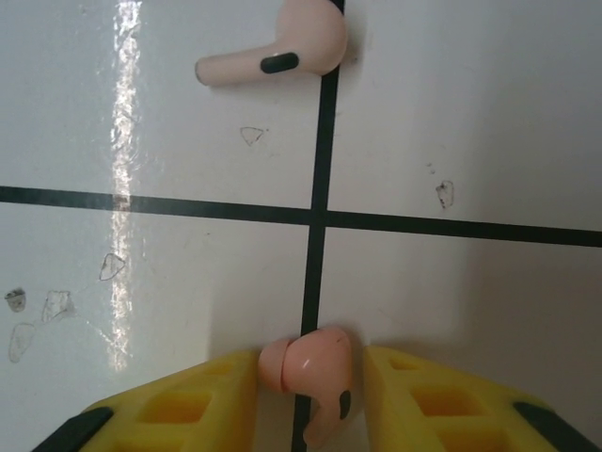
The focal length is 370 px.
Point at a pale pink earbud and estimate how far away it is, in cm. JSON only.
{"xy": [310, 366], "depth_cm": 8.1}
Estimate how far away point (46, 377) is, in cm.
9.5
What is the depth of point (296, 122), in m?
0.086
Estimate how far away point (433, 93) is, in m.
0.086
